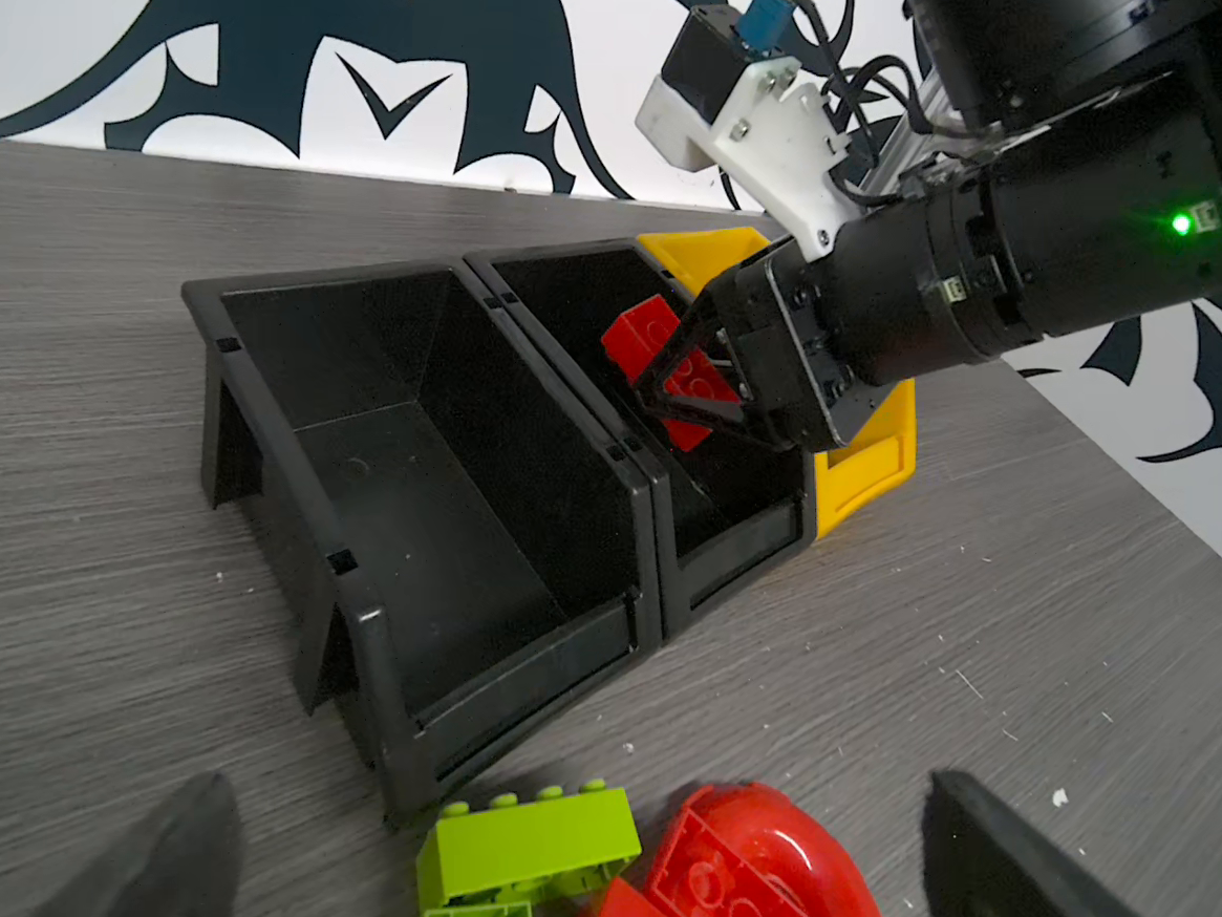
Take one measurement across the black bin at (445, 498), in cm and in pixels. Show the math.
True size ≈ 18.7 cm
Opposite edges: (251, 277), (559, 708)
Size in pixels = √((559 - 251)² + (708 - 277)²) = 530 px
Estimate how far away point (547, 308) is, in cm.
38.3
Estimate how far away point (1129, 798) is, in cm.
35.5
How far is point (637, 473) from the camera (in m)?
0.271
